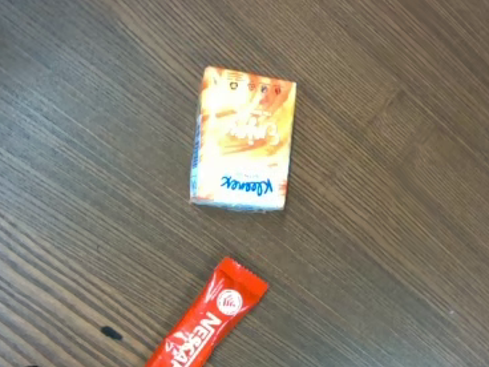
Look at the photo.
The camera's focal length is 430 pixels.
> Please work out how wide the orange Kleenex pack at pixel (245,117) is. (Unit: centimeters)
5.3 cm.
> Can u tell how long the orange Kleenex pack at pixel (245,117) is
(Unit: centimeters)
7.5 cm.
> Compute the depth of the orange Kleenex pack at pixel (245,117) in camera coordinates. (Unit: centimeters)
23.9 cm.
